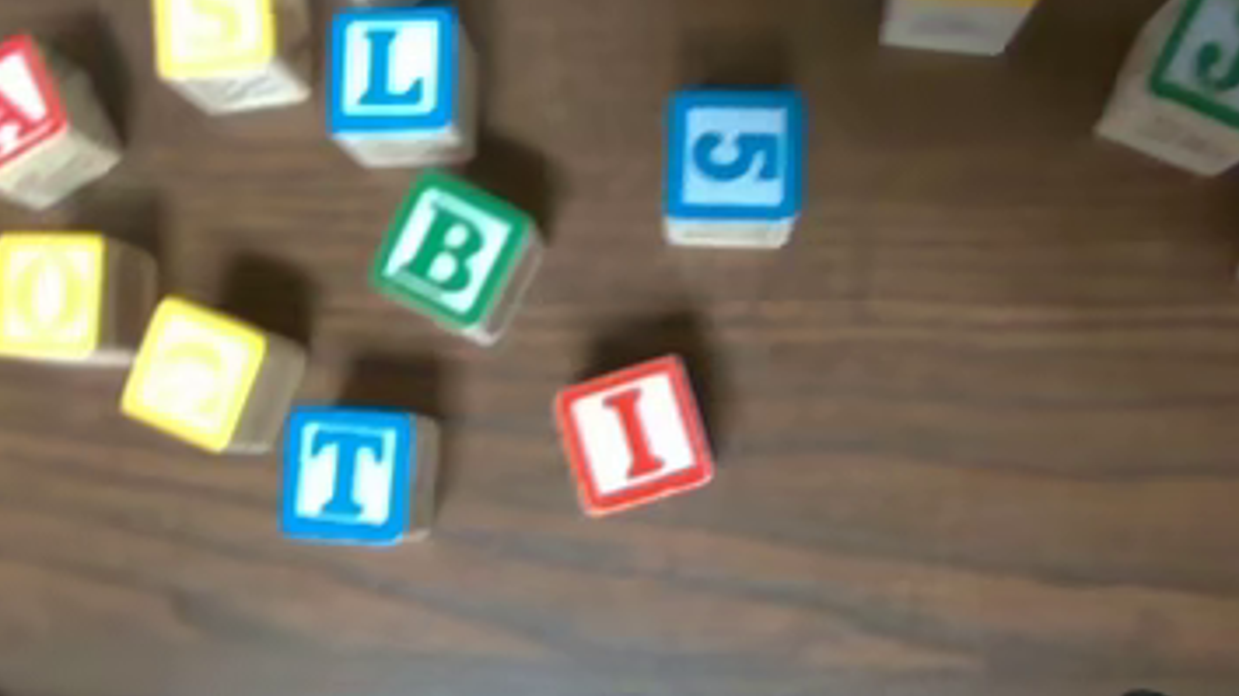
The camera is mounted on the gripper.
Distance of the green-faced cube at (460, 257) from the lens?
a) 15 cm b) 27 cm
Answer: b) 27 cm
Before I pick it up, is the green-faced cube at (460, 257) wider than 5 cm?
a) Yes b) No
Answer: b) No
